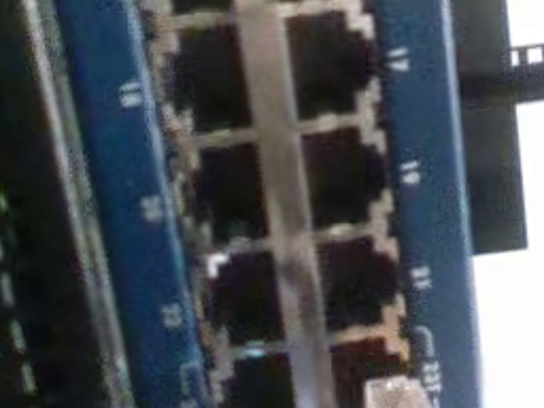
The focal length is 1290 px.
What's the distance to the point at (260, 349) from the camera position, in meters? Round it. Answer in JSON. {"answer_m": 0.16}
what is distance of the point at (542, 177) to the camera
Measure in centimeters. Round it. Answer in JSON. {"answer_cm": 352}
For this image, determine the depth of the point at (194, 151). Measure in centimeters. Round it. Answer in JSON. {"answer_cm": 16}
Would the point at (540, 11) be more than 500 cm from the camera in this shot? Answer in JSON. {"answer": false}
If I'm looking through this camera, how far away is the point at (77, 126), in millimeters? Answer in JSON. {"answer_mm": 153}
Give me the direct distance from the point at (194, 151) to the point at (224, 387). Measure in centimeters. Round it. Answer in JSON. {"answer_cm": 3}
